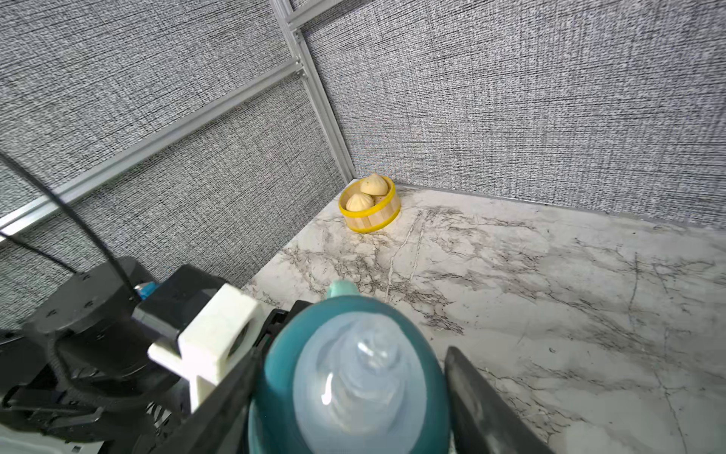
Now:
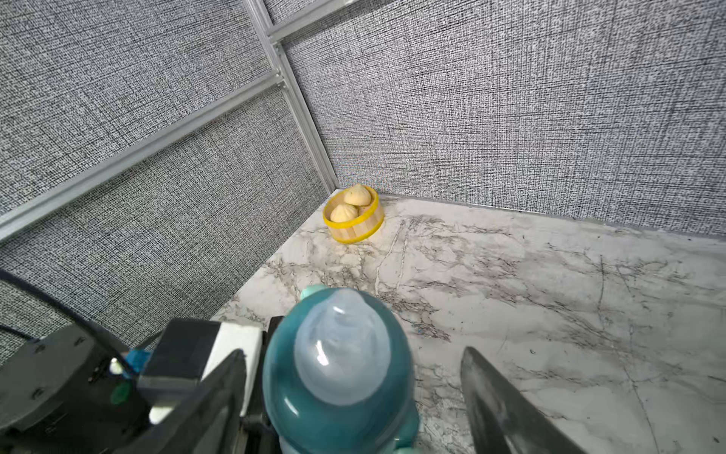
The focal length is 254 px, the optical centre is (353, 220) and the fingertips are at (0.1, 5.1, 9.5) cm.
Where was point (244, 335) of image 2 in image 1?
[241, 301]
